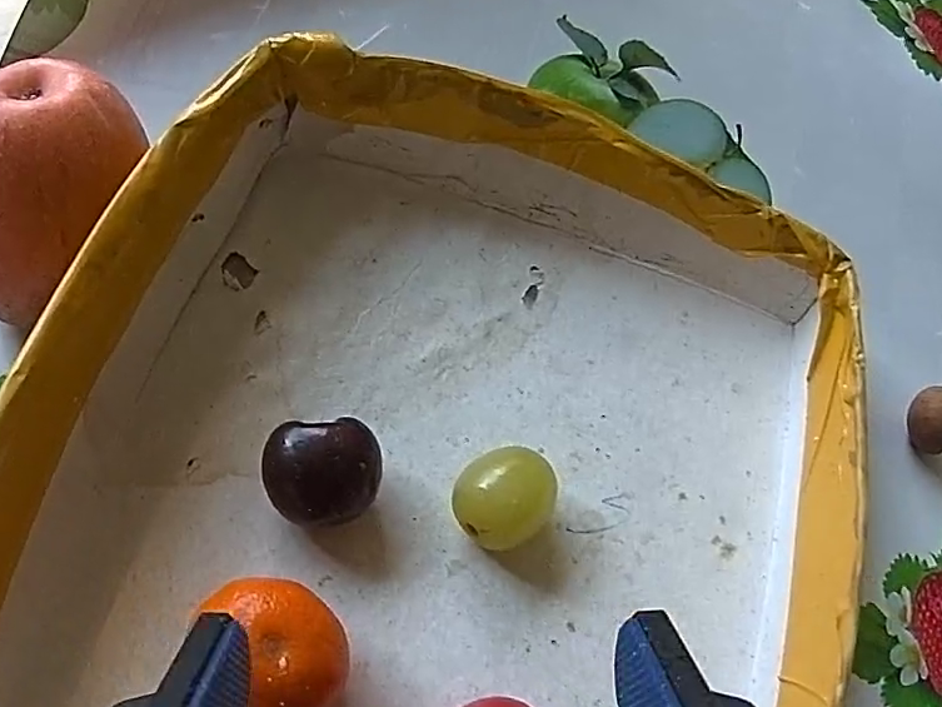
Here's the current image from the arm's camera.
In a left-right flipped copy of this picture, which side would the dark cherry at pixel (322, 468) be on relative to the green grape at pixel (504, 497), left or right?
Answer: Right.
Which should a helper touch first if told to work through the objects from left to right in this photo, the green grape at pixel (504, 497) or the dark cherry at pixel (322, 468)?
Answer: The dark cherry.
